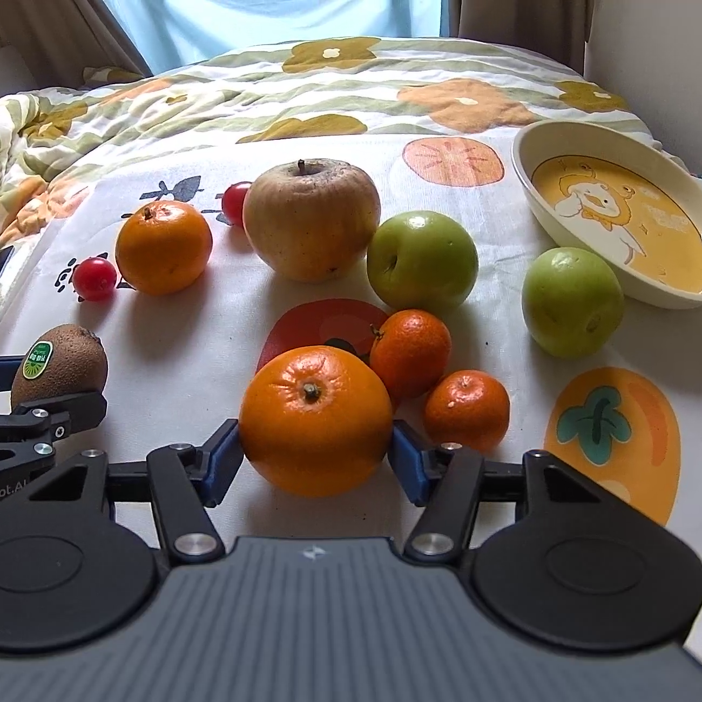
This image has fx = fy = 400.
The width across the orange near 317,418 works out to 4.8 cm.
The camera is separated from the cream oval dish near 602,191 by 23.8 cm.
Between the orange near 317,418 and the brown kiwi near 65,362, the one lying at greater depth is the brown kiwi.
